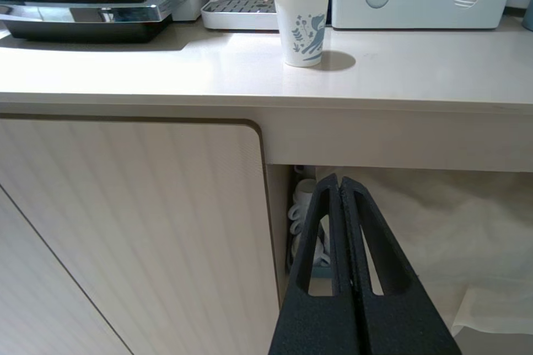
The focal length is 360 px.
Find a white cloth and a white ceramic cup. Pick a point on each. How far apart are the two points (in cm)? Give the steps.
White cloth: pixel (529, 246), depth ≈ 70.4 cm
White ceramic cup: pixel (297, 37), depth ≈ 45.5 cm
Offset across the image ≈ 53.8 cm
Depth offset = 70.4 − 45.5 = 24.9 cm
Total distance = √(offset across the image² + depth offset²) = √(53.8² + 24.9²) = 59.3 cm
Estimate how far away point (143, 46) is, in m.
0.549
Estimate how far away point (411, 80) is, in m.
0.458
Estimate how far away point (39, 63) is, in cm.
50.3
